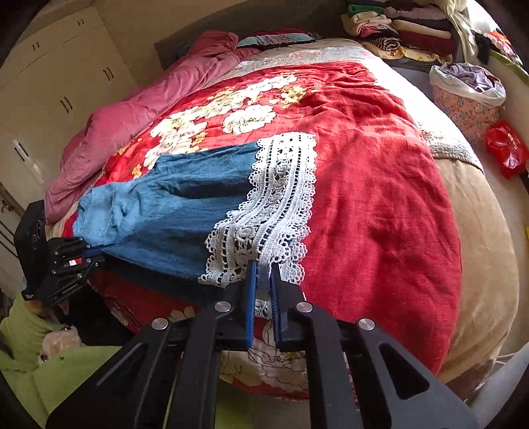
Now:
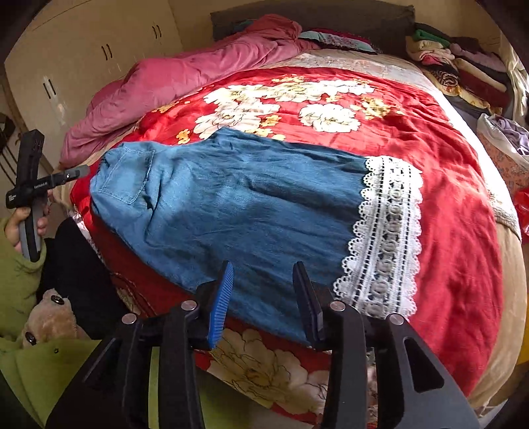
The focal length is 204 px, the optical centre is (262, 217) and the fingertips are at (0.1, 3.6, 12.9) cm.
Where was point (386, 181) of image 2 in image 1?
[275, 150]
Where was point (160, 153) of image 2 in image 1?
[118, 190]
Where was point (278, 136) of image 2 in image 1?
[202, 149]
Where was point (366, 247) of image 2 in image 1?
[254, 204]
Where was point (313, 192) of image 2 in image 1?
[214, 182]
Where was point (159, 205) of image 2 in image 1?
[122, 230]
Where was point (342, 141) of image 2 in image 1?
[255, 136]
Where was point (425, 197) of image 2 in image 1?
[333, 158]
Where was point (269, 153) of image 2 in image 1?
[191, 166]
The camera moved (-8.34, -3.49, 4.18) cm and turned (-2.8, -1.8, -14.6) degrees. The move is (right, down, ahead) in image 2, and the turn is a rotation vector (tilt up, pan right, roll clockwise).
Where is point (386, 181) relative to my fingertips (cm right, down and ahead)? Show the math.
Match in image 1: (275, 150)
Lens distortion: too large to triangulate
Depth by eye ≈ 17.4 cm
Right of the camera ≈ 12.4 cm
Down from the camera ≈ -3.6 cm
Offset = (right, down, depth) − fingertips = (12.4, -3.6, 17.4) − (0.1, 3.6, 12.9) = (12.3, -7.2, 4.5) cm
Between the fingers? no
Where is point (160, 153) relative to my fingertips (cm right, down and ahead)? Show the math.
Match in image 1: (118, 190)
Lens distortion: too large to triangulate
Depth by eye ≈ 28.5 cm
Right of the camera ≈ -16.4 cm
Down from the camera ≈ -10.3 cm
Offset = (right, down, depth) − fingertips = (-16.4, -10.3, 28.5) − (0.1, 3.6, 12.9) = (-16.5, -13.9, 15.6) cm
Between the fingers? no
